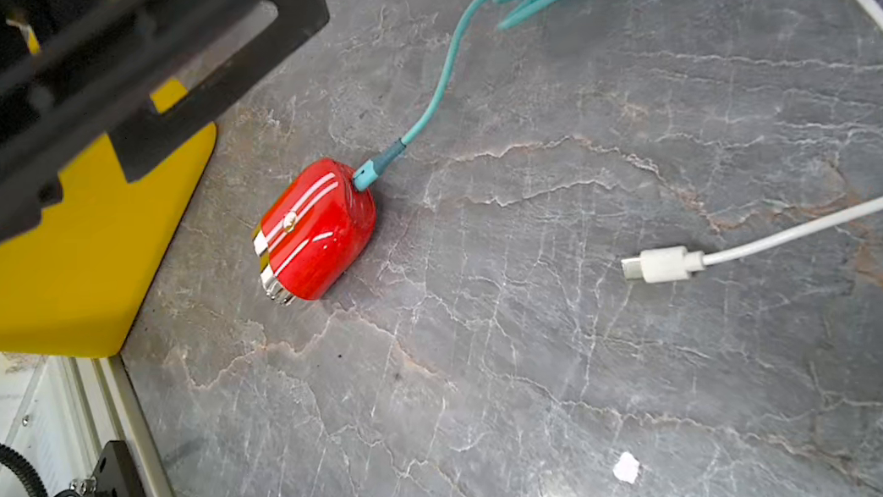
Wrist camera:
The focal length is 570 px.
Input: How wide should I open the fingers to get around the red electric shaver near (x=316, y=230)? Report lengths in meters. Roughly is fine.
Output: 0.07 m
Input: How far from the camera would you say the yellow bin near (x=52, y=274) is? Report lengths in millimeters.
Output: 402 mm
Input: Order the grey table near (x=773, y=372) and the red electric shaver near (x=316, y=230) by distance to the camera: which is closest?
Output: the grey table
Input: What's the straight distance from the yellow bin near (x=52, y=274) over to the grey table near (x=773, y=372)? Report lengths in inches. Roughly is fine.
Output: 18 in
